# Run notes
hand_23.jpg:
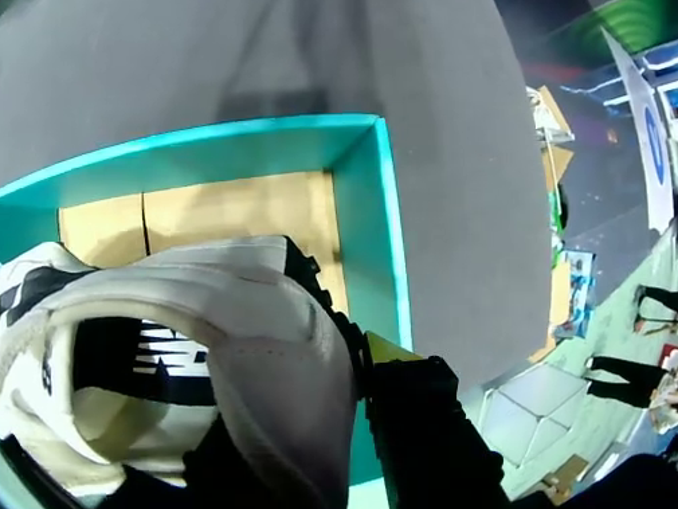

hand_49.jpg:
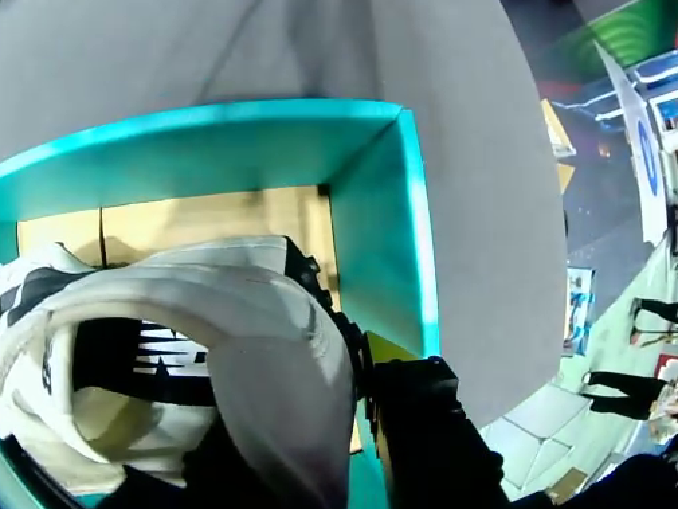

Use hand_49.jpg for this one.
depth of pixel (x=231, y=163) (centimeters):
14.7
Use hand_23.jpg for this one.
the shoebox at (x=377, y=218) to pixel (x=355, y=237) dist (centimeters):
6.0
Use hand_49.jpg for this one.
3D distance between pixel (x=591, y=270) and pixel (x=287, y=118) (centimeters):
163.3
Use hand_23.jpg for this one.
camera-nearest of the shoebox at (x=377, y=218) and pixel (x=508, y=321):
shoebox at (x=377, y=218)
